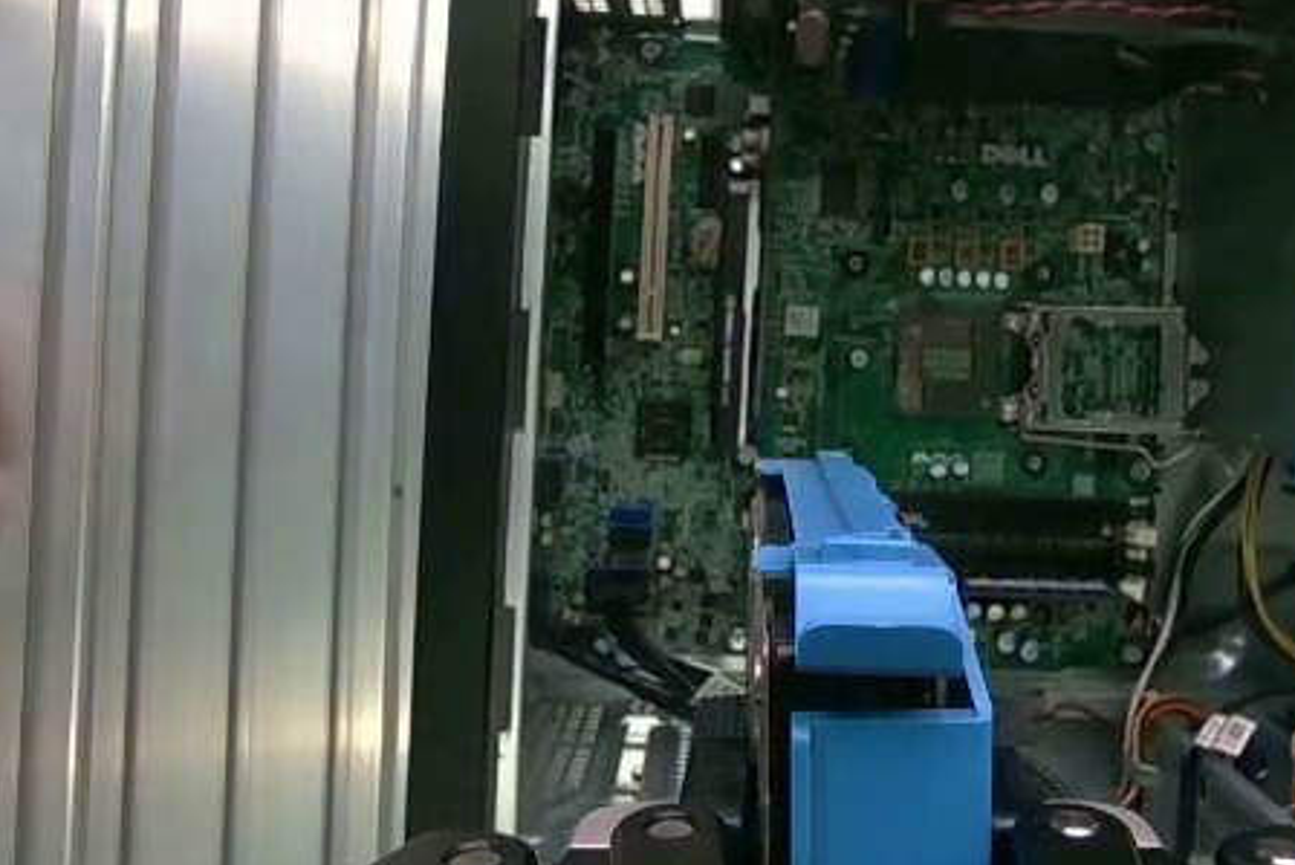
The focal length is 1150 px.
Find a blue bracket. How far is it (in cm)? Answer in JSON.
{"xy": [888, 785], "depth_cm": 11.8}
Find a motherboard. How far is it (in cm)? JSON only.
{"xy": [799, 267], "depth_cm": 45.0}
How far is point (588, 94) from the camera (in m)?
0.447
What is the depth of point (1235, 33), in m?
0.316
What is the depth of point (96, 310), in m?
0.455
